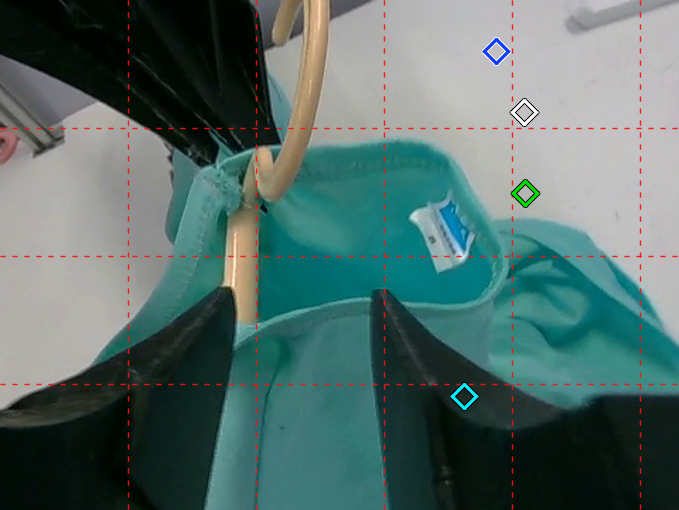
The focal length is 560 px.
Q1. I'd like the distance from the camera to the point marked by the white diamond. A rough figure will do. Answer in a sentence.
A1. Its depth is about 57 centimeters.

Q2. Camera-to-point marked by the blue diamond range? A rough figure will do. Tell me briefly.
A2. 62 centimeters or so.

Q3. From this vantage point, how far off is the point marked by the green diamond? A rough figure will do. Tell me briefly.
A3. 52 centimeters from the camera.

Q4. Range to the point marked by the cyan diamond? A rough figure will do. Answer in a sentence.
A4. The point marked by the cyan diamond sits about 8 centimeters away.

